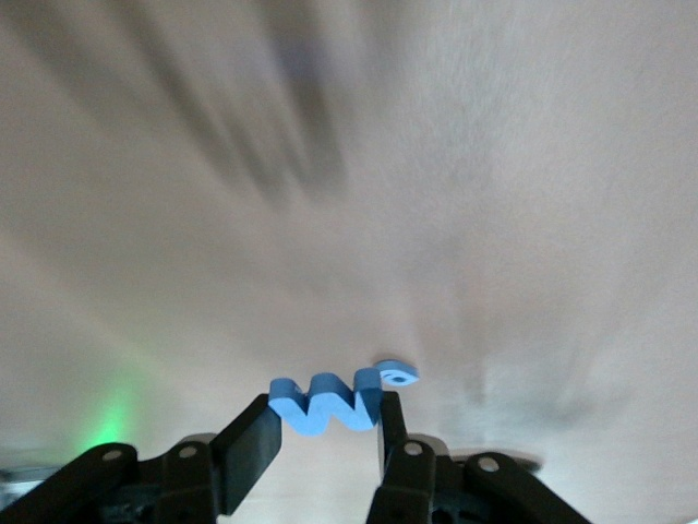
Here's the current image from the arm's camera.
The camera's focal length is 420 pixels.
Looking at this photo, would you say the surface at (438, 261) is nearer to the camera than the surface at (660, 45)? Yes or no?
no
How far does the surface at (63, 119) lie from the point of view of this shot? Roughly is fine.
17 cm
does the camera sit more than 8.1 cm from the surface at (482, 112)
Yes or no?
yes
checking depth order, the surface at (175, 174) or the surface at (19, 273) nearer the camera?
the surface at (175, 174)
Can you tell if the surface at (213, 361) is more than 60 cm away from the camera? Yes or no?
no
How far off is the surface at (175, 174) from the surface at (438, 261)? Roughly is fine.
14 cm
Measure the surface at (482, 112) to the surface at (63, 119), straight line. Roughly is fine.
17 cm
